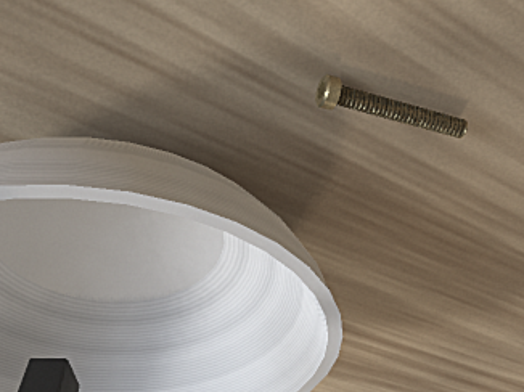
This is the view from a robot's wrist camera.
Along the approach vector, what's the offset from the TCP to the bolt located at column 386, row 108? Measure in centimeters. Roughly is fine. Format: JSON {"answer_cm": 4}
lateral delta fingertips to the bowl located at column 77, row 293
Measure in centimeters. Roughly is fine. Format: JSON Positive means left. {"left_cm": 6}
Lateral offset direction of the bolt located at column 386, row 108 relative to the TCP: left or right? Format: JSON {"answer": "right"}
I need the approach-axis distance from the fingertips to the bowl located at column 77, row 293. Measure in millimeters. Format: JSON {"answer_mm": 42}
